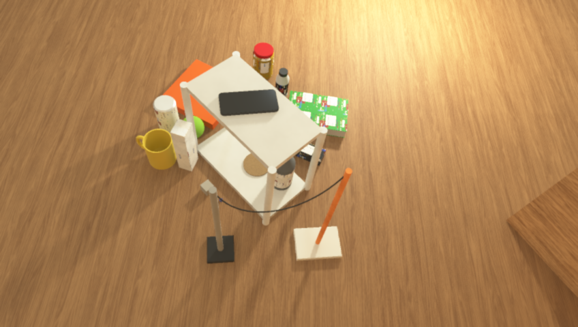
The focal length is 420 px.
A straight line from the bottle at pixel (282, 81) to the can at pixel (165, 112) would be 0.4 metres long.
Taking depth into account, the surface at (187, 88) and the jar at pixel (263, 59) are 0.4 metres apart.
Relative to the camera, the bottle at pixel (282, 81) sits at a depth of 1.4 metres.
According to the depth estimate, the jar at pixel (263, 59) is 1.4 metres from the camera.
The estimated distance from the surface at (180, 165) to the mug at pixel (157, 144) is 0.1 metres.
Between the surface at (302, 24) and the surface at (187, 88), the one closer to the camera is the surface at (187, 88).
